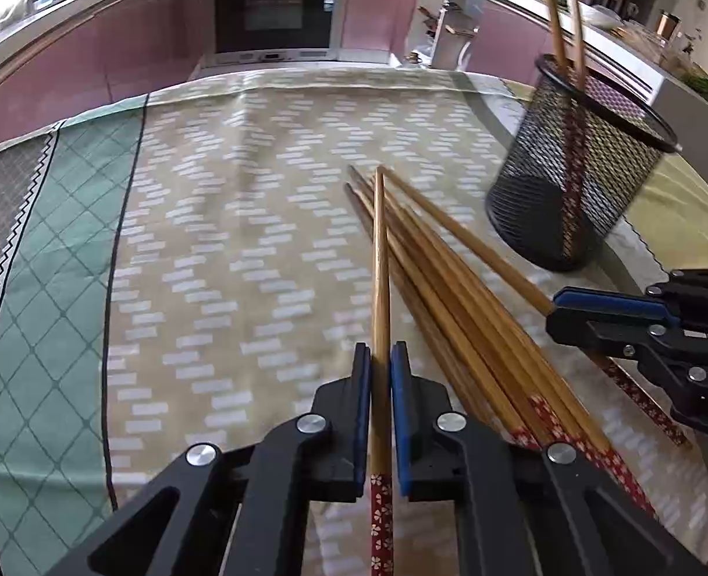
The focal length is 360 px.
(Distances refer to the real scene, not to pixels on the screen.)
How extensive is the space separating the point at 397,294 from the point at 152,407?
116 millimetres

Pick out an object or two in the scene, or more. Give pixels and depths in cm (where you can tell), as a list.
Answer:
- oven (277,7): 164.2 cm
- black mesh holder (580,176)

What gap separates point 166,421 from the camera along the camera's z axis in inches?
4.56

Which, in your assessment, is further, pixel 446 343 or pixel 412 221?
pixel 412 221

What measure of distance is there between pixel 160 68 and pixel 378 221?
1.57 m

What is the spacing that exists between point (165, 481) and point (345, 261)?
0.415ft

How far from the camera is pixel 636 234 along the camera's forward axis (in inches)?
8.29

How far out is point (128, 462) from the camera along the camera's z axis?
0.10 metres

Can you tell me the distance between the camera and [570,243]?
0.17 meters

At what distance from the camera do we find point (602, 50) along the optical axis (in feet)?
1.76

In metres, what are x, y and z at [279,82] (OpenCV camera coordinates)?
(-0.061, -0.159, 0.244)

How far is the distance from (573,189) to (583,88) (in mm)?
68

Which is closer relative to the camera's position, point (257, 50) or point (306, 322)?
point (306, 322)

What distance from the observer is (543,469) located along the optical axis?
6.3 centimetres

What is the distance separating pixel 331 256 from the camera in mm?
170

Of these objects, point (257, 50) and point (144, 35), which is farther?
point (257, 50)

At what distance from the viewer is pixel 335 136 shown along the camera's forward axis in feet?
0.75

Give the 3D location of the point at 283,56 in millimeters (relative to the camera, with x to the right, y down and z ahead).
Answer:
(-480, -1473, 1927)
